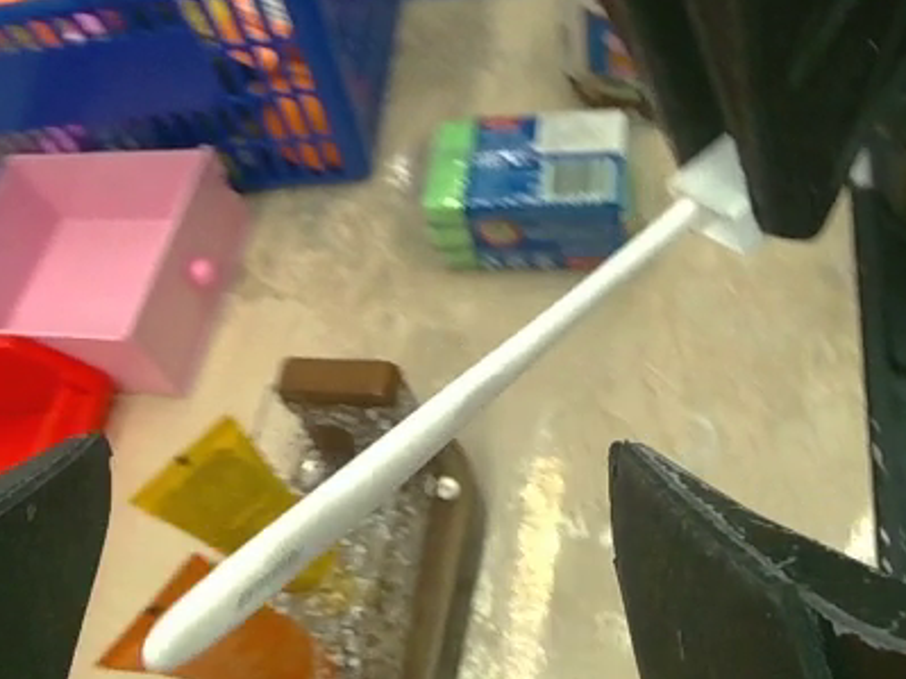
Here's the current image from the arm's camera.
In the photo, the green-and-blue pack is found to the right of the gripper.
In the photo, the crinkly shiny sheet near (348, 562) is found to the left of the gripper.
In the photo, the tray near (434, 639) is found to the right of the gripper.
In the photo, the orange tube is found to the left of the gripper.
